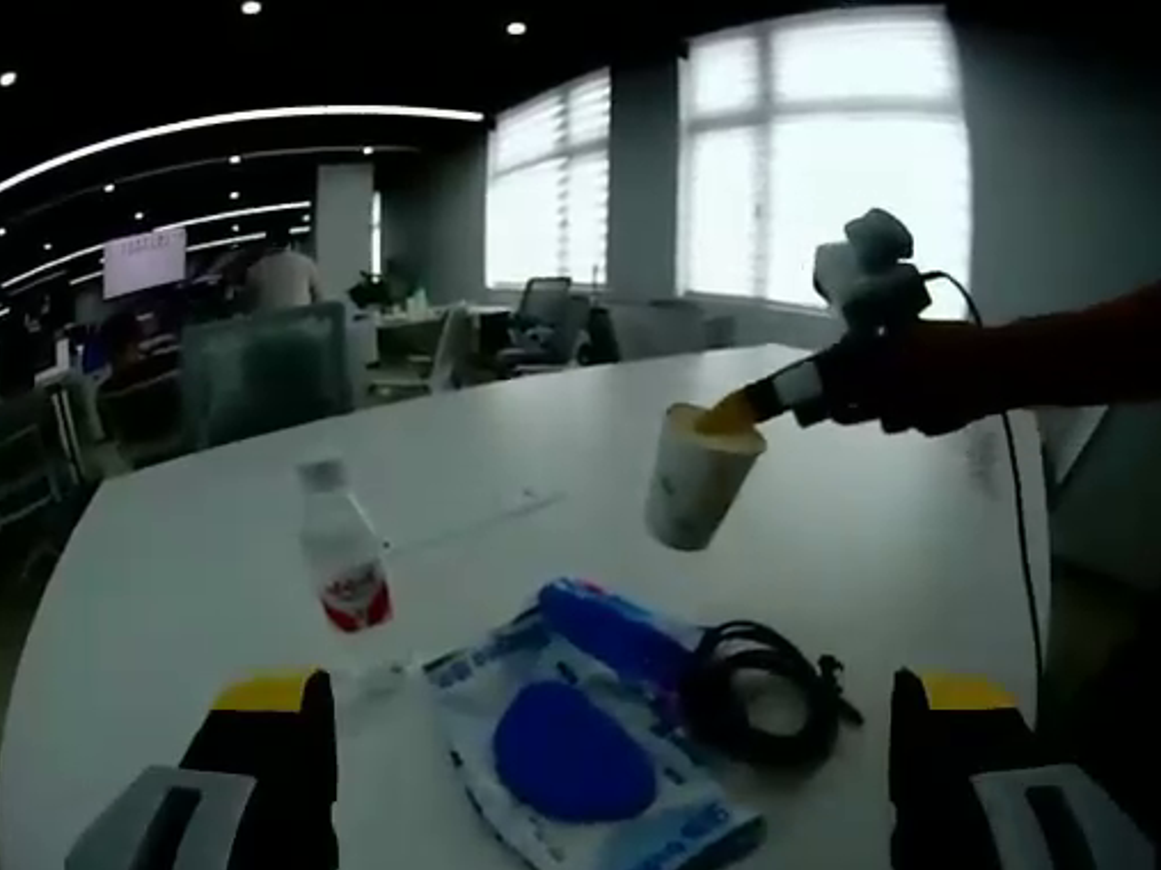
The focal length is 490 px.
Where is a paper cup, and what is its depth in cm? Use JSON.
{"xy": [694, 477], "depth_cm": 29.8}
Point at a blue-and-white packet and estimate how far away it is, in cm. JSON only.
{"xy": [578, 765], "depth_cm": 24.0}
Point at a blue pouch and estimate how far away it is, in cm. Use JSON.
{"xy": [607, 628], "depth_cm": 33.8}
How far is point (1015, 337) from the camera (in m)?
0.23
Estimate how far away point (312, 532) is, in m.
0.25
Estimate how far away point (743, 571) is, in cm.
42.2
